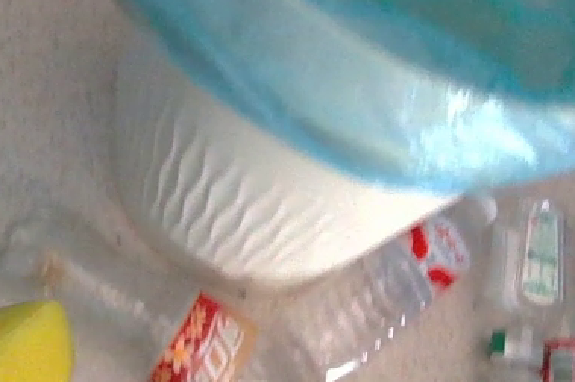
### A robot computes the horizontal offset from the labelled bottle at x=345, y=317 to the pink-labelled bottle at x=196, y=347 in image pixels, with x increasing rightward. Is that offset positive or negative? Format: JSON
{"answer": "negative"}

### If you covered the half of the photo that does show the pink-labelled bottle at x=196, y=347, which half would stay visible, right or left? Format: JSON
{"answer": "right"}

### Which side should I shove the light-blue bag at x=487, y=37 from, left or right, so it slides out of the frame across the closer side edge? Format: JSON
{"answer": "left"}

